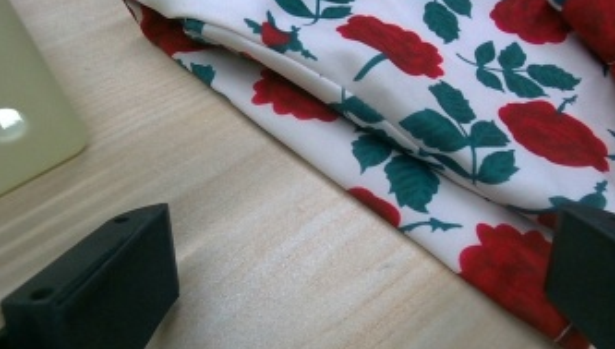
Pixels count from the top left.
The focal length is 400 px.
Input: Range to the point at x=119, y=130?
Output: ~4.9 inches
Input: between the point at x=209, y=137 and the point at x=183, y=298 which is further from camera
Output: the point at x=209, y=137
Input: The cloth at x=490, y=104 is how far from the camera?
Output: ~5.0 inches
